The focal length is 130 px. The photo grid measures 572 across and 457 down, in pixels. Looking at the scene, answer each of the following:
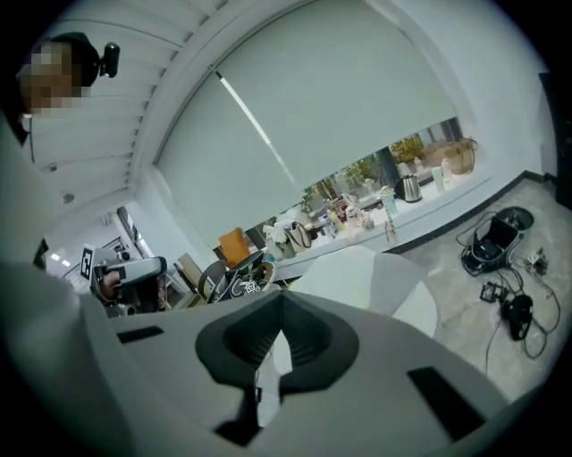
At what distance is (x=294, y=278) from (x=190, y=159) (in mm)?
1971

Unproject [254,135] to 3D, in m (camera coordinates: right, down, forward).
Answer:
(-0.281, -0.863, 1.114)

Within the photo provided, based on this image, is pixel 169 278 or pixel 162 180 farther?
pixel 169 278

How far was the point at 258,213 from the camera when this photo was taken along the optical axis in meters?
1.485

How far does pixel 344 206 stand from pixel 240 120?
1.284 m

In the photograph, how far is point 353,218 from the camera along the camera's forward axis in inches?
43.12

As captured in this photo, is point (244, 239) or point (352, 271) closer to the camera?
point (352, 271)

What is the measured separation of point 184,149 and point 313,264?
2032mm

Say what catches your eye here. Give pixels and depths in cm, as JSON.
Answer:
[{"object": "chair", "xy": [375, 278], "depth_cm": 62.2}]

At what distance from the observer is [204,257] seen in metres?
1.930

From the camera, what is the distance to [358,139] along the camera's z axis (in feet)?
2.904

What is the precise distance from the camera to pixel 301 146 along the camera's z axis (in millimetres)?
1054

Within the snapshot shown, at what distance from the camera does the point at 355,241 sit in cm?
104.5

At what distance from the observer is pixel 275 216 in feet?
5.206

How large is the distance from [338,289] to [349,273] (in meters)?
0.122

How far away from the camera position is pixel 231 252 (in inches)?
65.56

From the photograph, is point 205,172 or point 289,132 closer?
point 289,132

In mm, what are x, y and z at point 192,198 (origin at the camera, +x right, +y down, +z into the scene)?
(-1305, -396, 1686)
